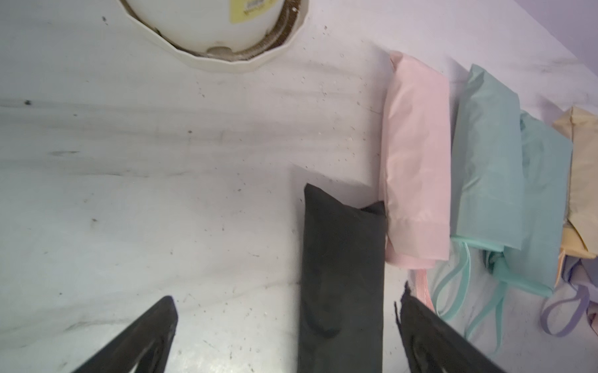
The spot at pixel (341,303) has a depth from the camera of 16.6 cm.
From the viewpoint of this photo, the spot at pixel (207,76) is 18.3 cm away.
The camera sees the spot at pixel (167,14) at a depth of 14.4 cm.
